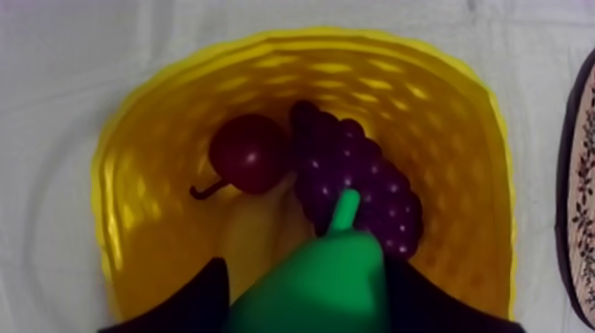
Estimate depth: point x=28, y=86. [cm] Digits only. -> 27.6
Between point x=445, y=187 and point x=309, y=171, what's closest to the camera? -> point x=445, y=187
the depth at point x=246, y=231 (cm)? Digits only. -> 23.8
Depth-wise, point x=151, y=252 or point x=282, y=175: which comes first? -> point x=151, y=252
